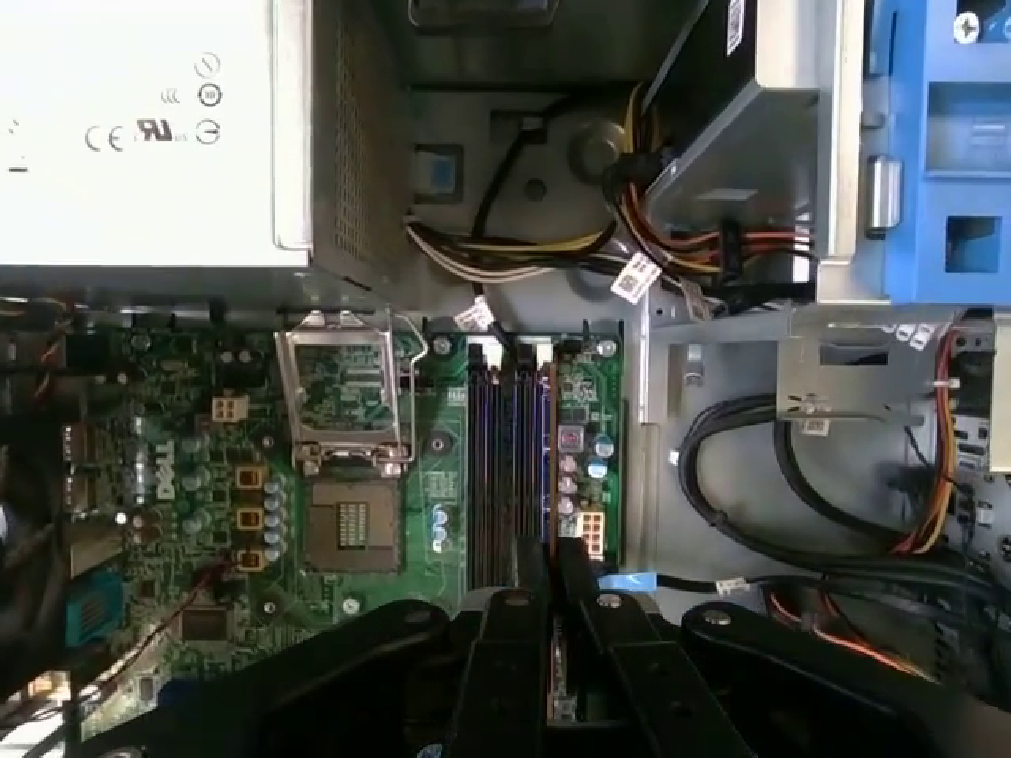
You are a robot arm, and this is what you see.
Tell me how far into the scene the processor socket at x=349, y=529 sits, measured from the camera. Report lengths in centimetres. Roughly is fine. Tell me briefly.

The processor socket at x=349, y=529 has a depth from the camera of 28 centimetres.

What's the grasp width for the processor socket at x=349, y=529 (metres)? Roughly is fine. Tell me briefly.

The real width of the processor socket at x=349, y=529 is roughly 0.04 metres.

